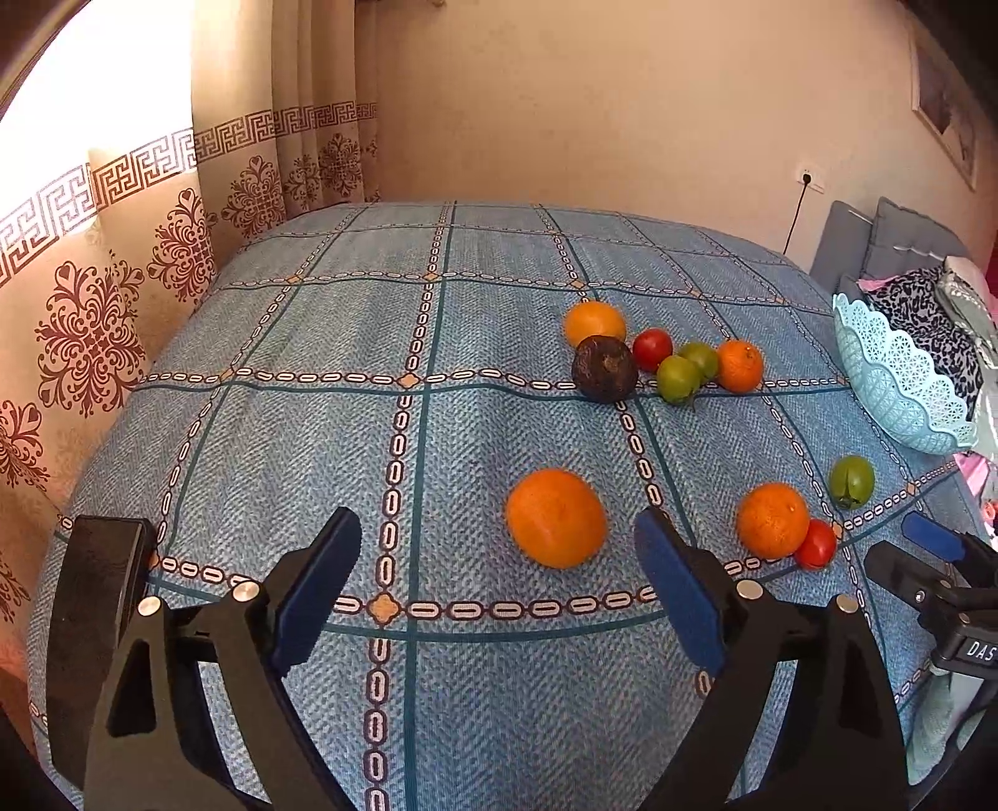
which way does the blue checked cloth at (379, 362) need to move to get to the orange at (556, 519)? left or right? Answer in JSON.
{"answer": "right"}

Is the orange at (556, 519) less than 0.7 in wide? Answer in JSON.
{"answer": false}

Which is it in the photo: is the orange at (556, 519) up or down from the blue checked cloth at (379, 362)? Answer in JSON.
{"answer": "down"}

